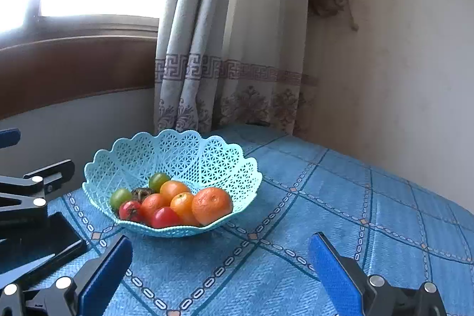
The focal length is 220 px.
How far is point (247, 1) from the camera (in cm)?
44.5
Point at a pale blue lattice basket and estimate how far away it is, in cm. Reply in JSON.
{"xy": [193, 160], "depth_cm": 34.3}
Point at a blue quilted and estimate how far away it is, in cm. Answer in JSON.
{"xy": [222, 306], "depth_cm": 16.4}
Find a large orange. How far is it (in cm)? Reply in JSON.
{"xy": [213, 202], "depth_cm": 19.8}
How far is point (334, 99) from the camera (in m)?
1.01
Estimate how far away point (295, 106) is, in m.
0.80
